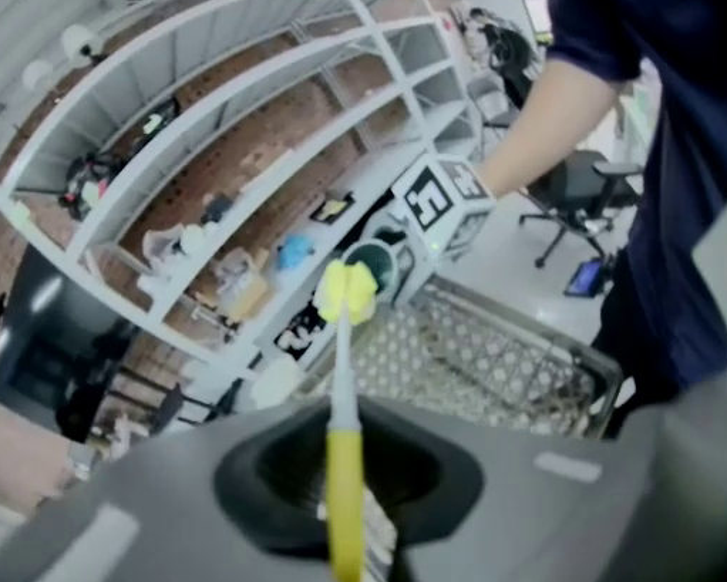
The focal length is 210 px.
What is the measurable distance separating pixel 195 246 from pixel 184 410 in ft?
5.270

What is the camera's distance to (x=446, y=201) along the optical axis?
180 mm

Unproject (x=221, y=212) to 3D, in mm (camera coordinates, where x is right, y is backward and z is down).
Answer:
(-689, -877, -389)

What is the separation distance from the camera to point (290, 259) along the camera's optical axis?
42.29 inches

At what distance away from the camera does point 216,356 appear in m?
0.860

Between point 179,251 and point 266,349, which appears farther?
point 266,349

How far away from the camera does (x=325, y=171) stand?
1599 millimetres

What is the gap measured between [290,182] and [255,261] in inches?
32.94

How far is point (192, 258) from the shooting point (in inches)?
27.22

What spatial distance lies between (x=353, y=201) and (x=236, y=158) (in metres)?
0.851

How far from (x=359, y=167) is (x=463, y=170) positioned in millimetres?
1640

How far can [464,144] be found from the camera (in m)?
1.833

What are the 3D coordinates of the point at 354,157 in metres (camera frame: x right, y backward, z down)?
(-0.054, -1.704, -1.179)

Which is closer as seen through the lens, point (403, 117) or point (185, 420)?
point (185, 420)

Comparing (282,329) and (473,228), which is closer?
(473,228)

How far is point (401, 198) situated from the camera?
0.226 meters

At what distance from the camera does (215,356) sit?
2.803 ft

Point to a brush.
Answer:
[343,475]
